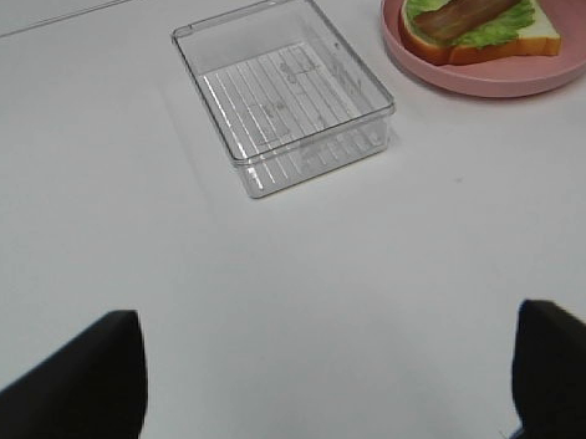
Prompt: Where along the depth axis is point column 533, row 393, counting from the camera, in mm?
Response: 111 millimeters

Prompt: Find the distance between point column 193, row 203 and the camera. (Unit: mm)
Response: 485 millimeters

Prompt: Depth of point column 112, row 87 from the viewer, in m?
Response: 0.587 meters

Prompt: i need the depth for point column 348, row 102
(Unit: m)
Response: 0.537 meters

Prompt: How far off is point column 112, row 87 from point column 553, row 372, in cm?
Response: 55.1 centimeters

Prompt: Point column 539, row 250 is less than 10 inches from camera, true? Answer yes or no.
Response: No

